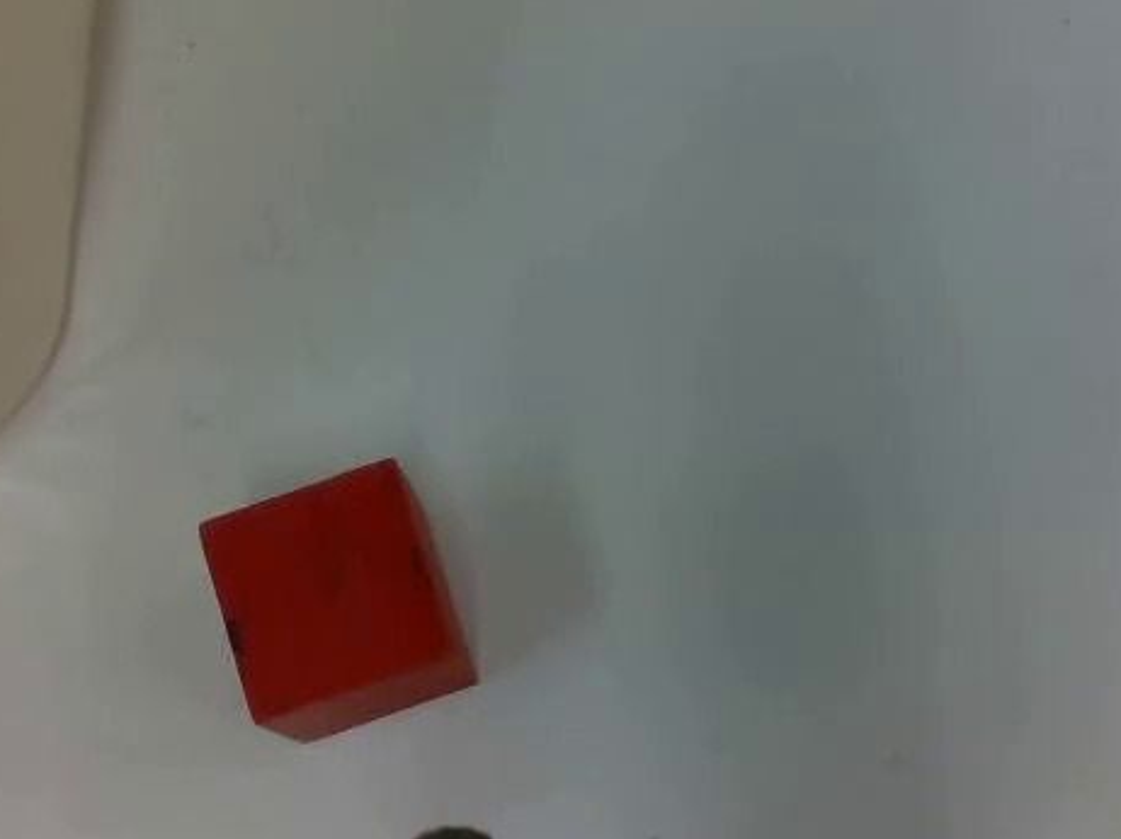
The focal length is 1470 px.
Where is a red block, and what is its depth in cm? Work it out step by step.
Position in the image: (336, 597)
Edge pixels: (295, 491), (374, 718)
Size in the image = sqrt((374 - 295)**2 + (718 - 491)**2) = 240 px
True size ~ 6.0 cm
Depth = focal length * true size / size in the image = 1470 * 6.0 / 240 = 36.8 cm
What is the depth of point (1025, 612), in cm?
37.9
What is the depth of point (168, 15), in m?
0.435
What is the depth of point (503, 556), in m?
0.391
